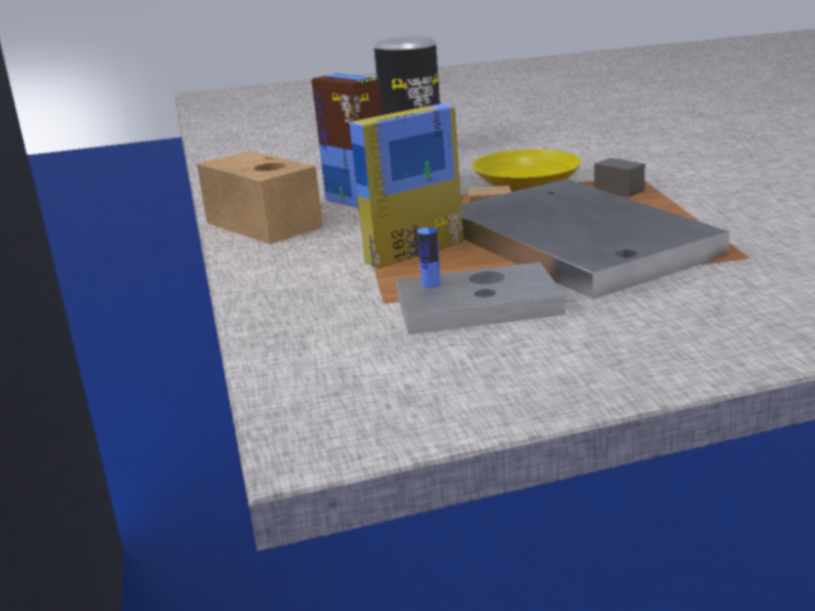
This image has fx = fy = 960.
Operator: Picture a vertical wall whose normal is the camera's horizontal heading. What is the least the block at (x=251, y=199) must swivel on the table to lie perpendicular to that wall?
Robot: 40°.
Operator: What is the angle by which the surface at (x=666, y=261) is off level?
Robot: 90°.
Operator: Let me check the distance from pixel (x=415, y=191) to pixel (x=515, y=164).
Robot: 0.244 meters.
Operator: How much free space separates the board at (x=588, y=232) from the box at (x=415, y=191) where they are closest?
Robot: 0.004 meters.
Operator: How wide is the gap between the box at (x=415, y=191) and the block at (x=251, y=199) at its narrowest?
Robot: 0.101 meters.
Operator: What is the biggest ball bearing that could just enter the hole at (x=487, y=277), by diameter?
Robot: 0.025 meters.
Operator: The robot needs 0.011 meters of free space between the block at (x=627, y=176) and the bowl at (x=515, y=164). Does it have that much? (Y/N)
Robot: Y.
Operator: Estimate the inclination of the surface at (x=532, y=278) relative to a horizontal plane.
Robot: 0°.
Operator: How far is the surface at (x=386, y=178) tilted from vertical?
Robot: 0°.
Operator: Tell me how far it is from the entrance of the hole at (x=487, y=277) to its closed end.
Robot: 0.008 meters.
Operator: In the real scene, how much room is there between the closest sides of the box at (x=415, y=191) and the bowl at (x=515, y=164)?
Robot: 0.110 meters.
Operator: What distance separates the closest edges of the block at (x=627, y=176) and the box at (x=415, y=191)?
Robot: 0.174 meters.
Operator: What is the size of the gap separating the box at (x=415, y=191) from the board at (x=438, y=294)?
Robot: 0.061 meters.
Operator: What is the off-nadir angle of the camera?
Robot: 67°.
